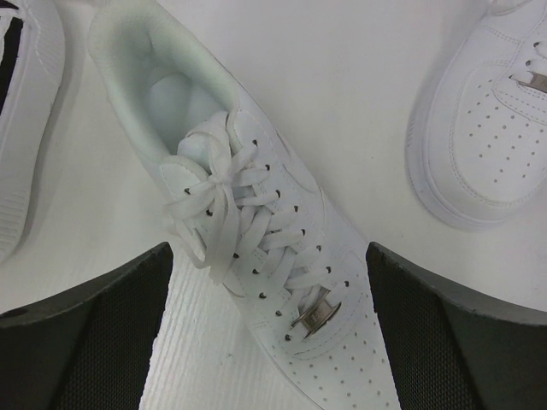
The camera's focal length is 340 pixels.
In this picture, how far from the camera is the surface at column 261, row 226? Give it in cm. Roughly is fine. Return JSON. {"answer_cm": 16}
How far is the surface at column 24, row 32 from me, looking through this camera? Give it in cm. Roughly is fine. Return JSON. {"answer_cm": 25}
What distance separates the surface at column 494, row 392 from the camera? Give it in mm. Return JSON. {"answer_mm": 66}
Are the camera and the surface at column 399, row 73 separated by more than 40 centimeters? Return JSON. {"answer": false}
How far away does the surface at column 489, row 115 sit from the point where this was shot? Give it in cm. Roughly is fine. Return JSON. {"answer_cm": 22}
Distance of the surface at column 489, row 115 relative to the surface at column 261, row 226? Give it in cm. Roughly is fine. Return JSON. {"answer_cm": 17}
